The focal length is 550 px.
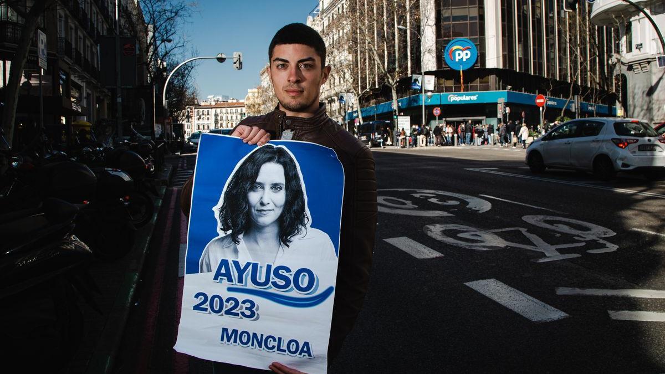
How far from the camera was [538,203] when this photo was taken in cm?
941

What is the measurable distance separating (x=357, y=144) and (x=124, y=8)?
40.6 meters

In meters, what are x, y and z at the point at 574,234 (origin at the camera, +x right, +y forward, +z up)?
(3.03, 6.91, -0.60)

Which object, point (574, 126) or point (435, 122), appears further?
point (435, 122)

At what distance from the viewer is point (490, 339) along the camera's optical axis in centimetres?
367

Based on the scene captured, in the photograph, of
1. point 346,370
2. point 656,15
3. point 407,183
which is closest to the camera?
point 346,370

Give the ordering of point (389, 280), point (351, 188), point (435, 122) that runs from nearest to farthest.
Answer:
point (351, 188), point (389, 280), point (435, 122)

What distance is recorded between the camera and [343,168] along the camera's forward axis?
1752mm

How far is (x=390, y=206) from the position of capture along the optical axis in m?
9.32

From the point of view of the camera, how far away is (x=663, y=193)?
1075 cm

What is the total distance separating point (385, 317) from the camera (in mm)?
4117

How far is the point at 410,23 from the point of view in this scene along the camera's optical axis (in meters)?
48.6

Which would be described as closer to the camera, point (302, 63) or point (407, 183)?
point (302, 63)

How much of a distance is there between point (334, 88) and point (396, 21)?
30.0m

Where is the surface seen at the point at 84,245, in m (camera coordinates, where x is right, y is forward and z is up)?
(-1.55, 3.44, -0.36)

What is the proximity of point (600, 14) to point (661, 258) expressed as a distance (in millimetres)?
32039

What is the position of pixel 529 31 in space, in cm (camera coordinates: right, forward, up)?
(1976, 5525, 1562)

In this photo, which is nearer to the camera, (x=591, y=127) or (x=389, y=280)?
(x=389, y=280)

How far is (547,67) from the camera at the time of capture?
58.1 m

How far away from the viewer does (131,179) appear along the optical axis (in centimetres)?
637

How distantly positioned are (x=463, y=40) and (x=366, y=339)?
163 feet

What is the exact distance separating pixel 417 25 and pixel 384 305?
5083 cm

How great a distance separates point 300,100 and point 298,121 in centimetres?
7
